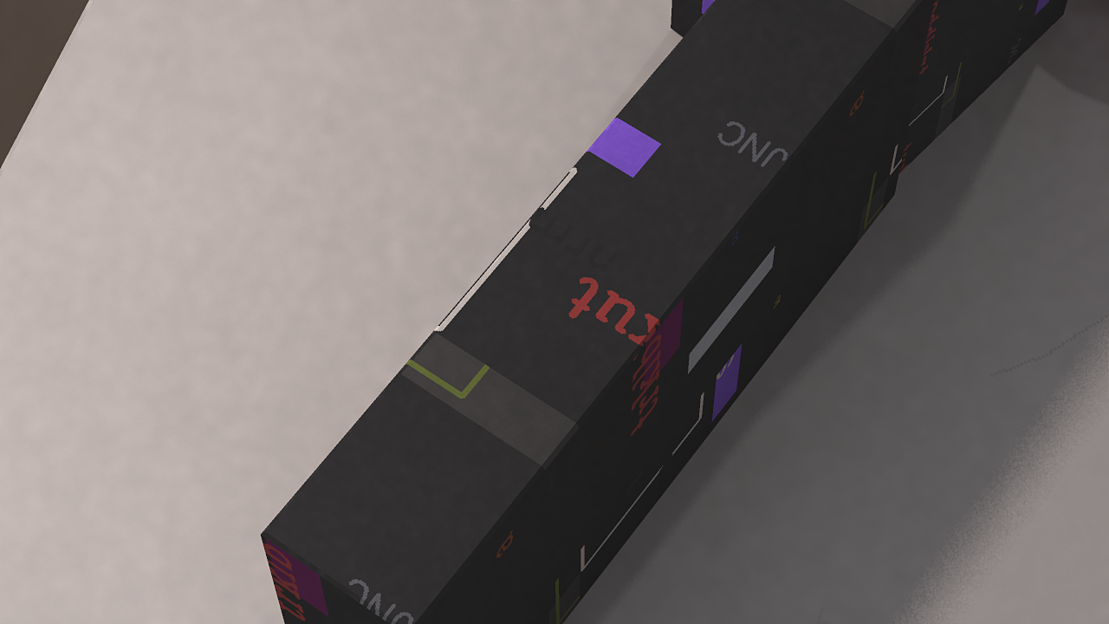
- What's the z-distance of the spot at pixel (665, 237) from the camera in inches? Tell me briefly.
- 20 inches or so.
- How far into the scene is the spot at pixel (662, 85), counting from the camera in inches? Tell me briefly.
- Estimated at 21 inches.
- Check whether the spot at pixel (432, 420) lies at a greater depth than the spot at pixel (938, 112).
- Nope
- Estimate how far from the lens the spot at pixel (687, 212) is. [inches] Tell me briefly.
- Maybe 20 inches.
